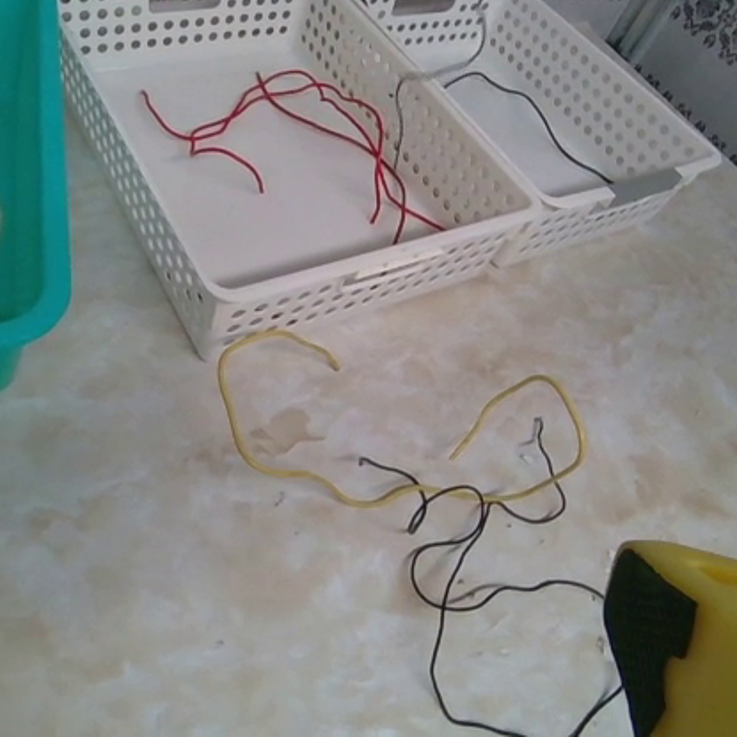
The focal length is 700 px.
Camera view: the white basket near (245, 261) left or right of the gripper?
left

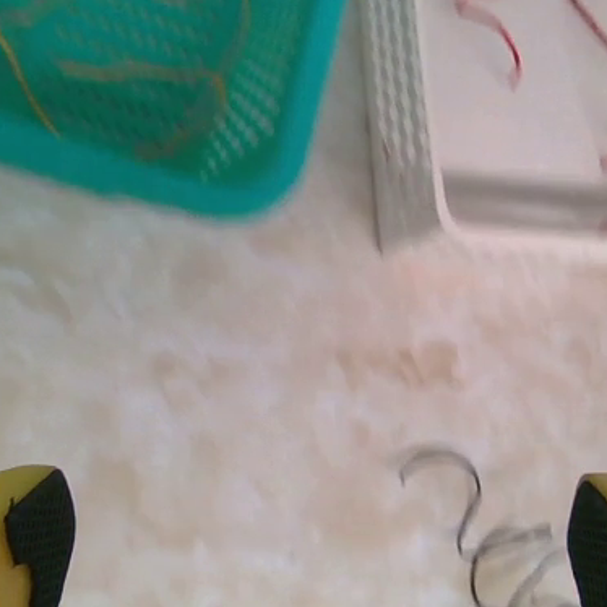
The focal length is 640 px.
Camera view: the teal basket near (161, 7) left or right of the gripper?
left

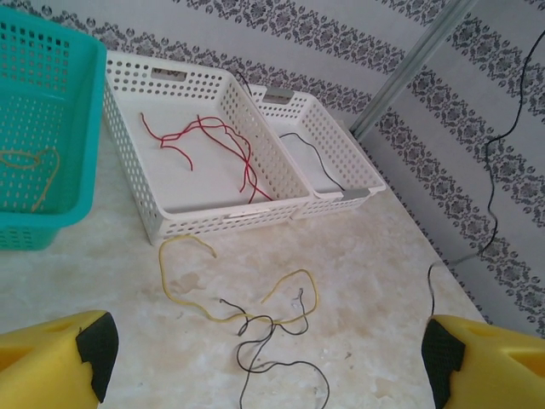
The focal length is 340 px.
Camera view: the white basket near (179, 200) left or right of the gripper?
left

